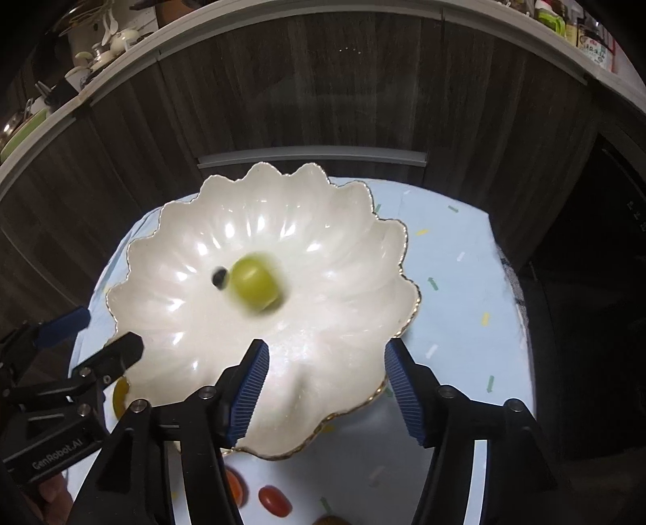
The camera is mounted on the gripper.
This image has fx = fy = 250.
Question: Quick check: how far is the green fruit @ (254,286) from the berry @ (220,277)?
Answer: 7.0 cm.

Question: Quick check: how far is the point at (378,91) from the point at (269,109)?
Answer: 22.9 cm.

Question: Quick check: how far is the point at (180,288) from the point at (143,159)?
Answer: 62.3 cm.

